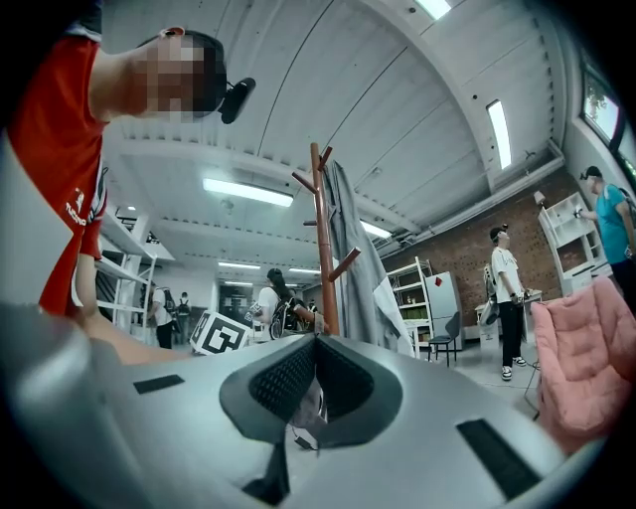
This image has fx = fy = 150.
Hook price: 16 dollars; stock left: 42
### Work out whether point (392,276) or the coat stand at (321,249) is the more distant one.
Point (392,276).

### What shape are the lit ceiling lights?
Long, thin rectangles

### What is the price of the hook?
16 dollars

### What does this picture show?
A fisheye view of a busy indoor room with a gripper in the foreground, a wooden coat stand with grey cloth on it, a pink padded chair, shelves and several people.

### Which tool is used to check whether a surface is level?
A spirit level

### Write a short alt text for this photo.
Wide-angle view from a gripper in a workshop-like room with people and furniture.

